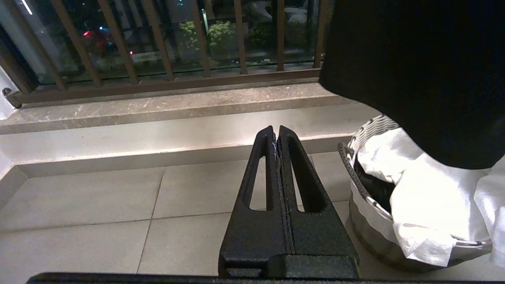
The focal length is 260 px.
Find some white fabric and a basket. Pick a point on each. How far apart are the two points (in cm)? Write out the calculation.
White fabric: at (389, 150), depth ≈ 58.3 cm
Basket: at (371, 220), depth ≈ 54.1 cm
Difference in the image plane ≈ 15.9 cm
Depth difference = 58.3 - 54.1 = 4.2 cm
Total distance = √(difference in the image plane² + depth difference²) = √(15.9² + 4.2²) = 16.4 cm
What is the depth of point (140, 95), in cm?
87.4
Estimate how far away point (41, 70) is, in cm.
86.7
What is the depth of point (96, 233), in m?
0.795
